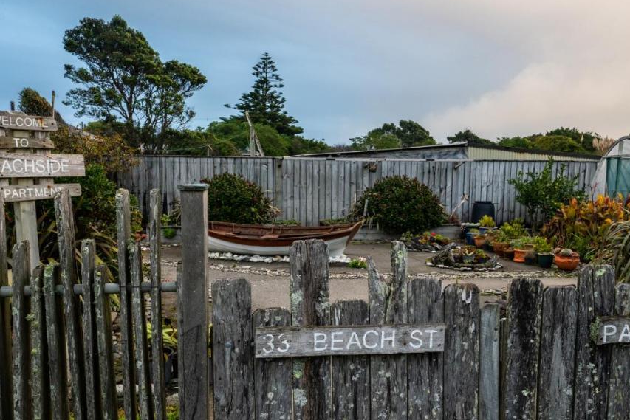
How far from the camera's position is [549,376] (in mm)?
2854

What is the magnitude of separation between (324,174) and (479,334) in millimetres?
13866

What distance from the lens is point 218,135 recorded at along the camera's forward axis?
39.8 metres

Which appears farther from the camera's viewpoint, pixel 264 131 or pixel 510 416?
pixel 264 131

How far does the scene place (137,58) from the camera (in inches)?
1185

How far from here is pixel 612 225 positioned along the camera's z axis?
7.64m

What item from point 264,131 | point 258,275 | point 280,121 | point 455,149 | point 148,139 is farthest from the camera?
point 280,121

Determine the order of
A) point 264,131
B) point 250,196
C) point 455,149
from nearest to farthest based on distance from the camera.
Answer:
point 250,196 < point 455,149 < point 264,131

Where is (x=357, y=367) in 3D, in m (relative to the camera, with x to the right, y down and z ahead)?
(0.20, 0.75, 2.75)

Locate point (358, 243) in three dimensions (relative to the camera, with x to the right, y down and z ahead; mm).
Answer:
(1129, 864, 15084)

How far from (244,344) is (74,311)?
30.0 inches

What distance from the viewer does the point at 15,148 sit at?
4774mm

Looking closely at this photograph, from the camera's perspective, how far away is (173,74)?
100ft

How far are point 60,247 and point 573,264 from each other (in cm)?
1007

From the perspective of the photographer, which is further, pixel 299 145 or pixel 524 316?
pixel 299 145

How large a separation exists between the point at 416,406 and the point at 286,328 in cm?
77

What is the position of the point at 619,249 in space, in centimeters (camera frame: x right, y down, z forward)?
(311, 41, 590)

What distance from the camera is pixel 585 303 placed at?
284 cm

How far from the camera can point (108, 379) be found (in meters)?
2.64

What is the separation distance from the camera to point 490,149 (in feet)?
82.6

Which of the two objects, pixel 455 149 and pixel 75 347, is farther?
pixel 455 149

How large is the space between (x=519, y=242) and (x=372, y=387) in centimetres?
1065

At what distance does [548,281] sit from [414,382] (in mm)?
7602
